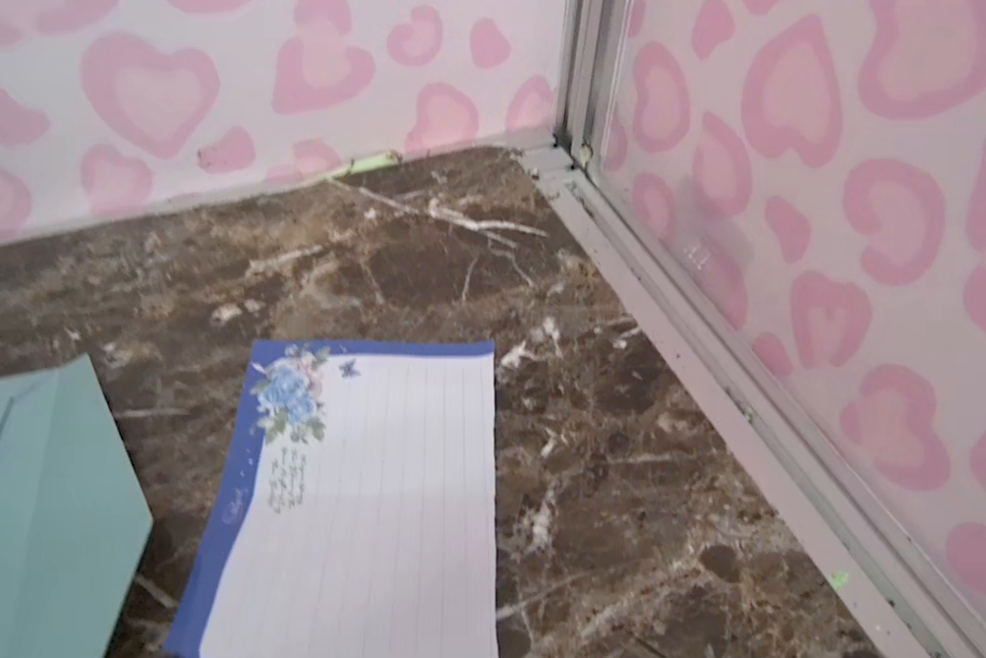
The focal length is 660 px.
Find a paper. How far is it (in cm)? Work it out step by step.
Location: (342, 585)
Edge pixels: (210, 521), (494, 524)
Size in pixels = √((494 - 210)² + (524 - 521)²) = 284 px
Physical size ≈ 12.0 cm
Distance from the camera = focal length × physical size / size in pixels = 660 × 12.0 / 284 = 27.9 cm
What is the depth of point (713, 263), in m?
0.461
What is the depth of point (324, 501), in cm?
29.0
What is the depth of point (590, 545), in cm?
28.8
